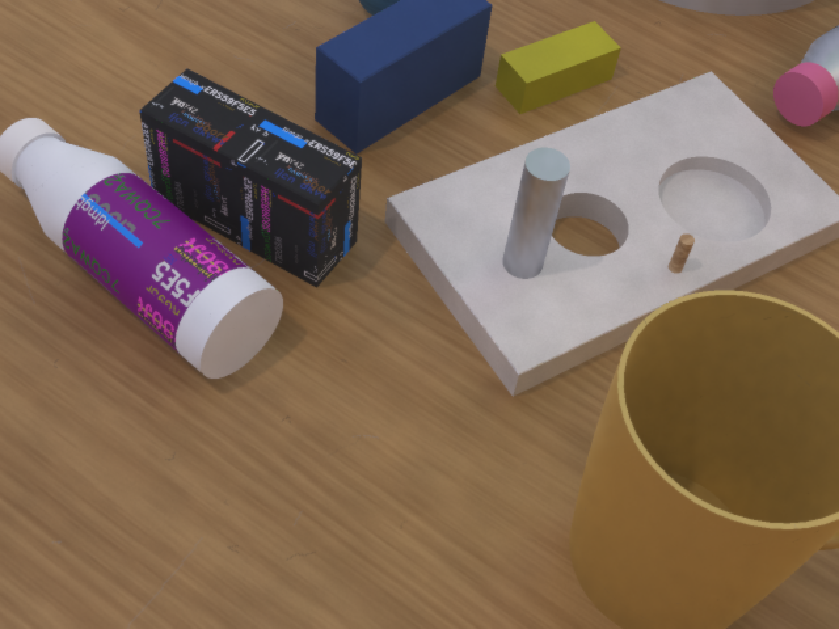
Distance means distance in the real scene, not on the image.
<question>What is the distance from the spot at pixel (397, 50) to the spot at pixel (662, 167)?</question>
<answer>Approx. 14.0 cm</answer>
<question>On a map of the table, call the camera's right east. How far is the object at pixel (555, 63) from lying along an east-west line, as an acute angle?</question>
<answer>Approx. 31 deg</answer>
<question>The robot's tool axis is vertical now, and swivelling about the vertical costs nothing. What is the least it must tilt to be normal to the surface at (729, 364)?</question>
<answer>Approx. 87 deg</answer>
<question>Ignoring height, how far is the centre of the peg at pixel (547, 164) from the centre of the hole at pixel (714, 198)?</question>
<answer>Approx. 10.6 cm</answer>
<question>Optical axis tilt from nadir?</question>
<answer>Approx. 36 deg</answer>
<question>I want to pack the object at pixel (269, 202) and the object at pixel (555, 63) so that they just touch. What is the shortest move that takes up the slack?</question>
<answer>Approx. 12.4 cm</answer>
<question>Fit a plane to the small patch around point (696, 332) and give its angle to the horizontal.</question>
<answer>Approx. 88 deg</answer>
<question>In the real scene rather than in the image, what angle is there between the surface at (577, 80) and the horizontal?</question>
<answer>Approx. 90 deg</answer>
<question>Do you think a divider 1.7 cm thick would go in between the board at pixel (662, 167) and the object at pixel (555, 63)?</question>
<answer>Yes</answer>
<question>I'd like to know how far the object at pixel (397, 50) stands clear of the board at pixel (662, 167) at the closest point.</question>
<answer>Approx. 4.4 cm</answer>
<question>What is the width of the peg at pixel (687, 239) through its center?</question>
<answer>Approx. 0.7 cm</answer>
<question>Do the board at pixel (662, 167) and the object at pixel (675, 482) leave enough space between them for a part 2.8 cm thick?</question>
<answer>Yes</answer>
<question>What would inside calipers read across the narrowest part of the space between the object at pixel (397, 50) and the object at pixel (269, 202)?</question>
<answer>Approx. 4.7 cm</answer>
